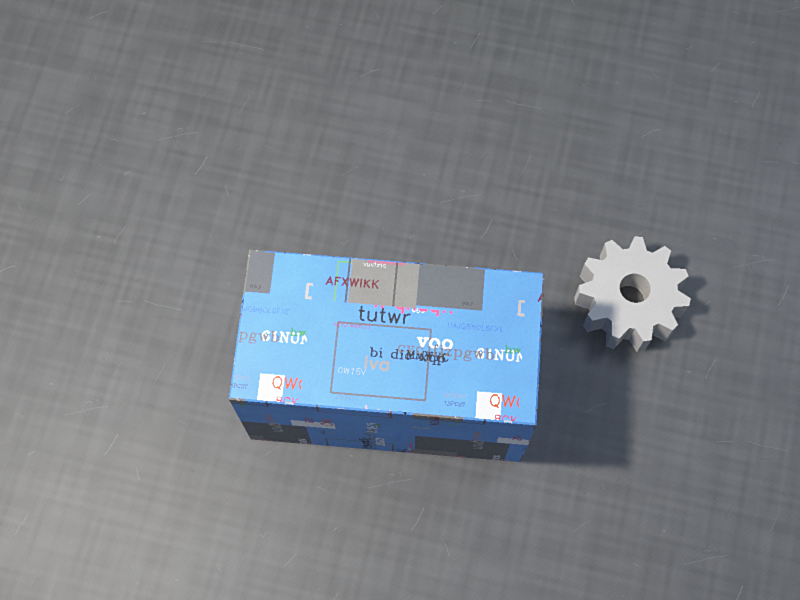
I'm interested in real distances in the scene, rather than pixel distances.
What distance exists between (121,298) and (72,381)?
0.047m

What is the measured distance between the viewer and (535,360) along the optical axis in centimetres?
52.7

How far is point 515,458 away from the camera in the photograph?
1.916 feet

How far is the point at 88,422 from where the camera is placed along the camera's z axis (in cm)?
59.9

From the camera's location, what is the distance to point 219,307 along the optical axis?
2.027ft

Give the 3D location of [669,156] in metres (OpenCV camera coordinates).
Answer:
(0.139, -0.074, 0.643)

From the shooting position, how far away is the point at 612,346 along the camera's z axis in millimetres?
607

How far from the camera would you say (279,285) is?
0.538 meters

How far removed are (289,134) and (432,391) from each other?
0.625ft

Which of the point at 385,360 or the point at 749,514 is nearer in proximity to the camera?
the point at 385,360

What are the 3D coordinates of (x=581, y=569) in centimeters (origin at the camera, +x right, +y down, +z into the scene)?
(8.4, 12.4, 57.6)

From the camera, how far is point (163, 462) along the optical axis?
0.593 meters

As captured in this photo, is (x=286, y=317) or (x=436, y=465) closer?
(x=286, y=317)

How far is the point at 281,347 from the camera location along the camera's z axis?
52.9 centimetres

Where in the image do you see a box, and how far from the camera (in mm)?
(388, 355), 528 mm

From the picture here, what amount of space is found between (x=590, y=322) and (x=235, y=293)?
0.575 ft

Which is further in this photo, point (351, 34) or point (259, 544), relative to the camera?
point (351, 34)

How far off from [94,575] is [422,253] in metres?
0.220
